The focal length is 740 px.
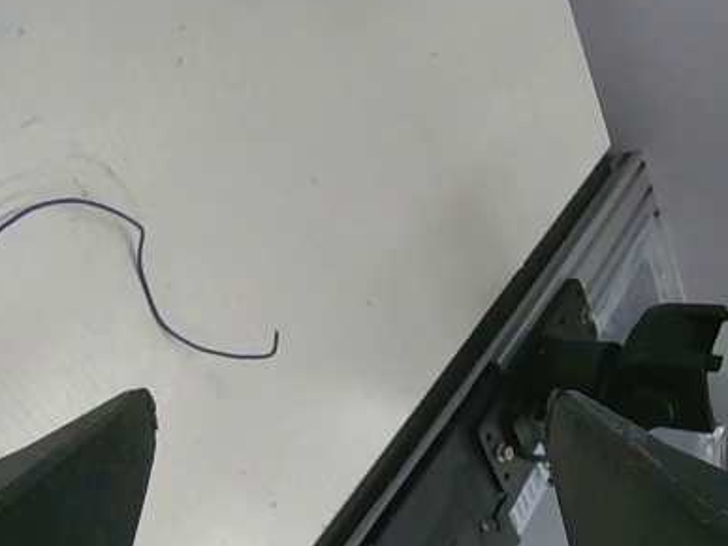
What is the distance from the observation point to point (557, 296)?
2.030 ft

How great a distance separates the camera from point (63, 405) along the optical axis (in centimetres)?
31.0

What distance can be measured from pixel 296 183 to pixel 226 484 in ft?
0.55

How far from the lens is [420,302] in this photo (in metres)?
0.50

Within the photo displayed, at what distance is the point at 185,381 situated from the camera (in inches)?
14.05

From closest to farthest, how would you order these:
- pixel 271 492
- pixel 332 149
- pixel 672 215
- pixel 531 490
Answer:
pixel 271 492, pixel 332 149, pixel 531 490, pixel 672 215

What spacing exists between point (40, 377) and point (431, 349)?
27.0cm

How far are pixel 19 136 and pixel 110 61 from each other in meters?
0.06

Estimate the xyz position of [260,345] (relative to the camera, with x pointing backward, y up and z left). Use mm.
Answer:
(-393, -39, 55)

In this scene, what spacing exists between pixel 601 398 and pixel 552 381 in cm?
4.7

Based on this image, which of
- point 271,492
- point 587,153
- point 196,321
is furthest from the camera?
point 587,153

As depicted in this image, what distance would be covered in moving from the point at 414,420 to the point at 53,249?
265 millimetres

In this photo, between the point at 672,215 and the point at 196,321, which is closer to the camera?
the point at 196,321

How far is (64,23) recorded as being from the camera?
32.2cm

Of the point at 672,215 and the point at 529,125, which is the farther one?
the point at 672,215

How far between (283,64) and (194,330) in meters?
0.16

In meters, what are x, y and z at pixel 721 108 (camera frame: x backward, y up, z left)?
(-0.709, 0.155, -0.338)

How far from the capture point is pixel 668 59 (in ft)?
2.32

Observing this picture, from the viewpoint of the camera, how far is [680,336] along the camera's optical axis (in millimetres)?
495

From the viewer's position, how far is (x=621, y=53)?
0.72m

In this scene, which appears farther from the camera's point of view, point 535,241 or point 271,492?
point 535,241

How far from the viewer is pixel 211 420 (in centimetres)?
36.7

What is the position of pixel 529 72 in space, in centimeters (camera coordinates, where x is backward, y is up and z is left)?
(-61.6, 16.3, -13.5)
